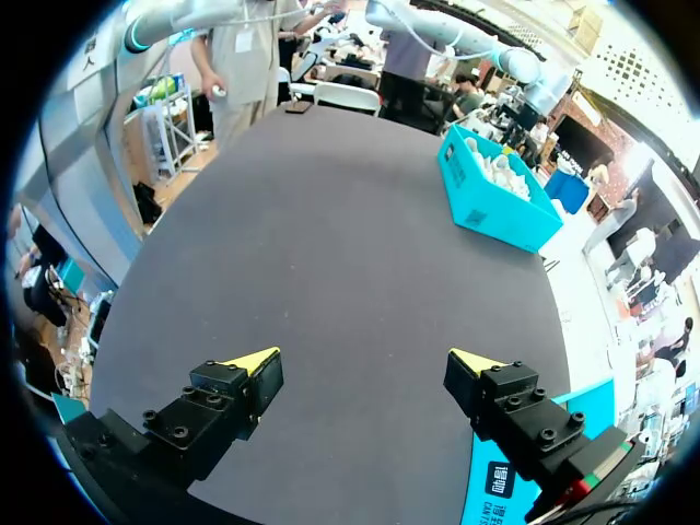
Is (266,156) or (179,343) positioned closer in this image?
(179,343)

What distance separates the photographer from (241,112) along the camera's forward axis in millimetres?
746

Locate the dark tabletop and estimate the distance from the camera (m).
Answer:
(329, 219), 0.427 m

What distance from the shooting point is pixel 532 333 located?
0.390 m

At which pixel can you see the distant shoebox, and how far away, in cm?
(498, 191), 41.3 cm

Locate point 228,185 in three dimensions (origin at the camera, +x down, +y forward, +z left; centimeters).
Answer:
(-18.6, 42.2, 30.4)

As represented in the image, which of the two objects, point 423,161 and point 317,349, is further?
point 423,161

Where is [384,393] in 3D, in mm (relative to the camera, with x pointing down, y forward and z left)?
(167, 278, -26)

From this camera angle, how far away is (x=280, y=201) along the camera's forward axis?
1.395ft

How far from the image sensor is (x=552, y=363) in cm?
35.7

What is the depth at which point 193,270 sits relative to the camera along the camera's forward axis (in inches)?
11.93

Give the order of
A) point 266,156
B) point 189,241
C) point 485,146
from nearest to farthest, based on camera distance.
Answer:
1. point 189,241
2. point 266,156
3. point 485,146

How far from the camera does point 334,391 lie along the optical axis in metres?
0.267

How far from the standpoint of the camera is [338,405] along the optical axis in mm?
257

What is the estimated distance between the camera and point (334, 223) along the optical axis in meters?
0.423

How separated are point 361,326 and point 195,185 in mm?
485

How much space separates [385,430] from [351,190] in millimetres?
458

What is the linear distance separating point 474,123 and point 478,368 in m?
4.926

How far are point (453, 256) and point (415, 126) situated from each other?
156.1 centimetres
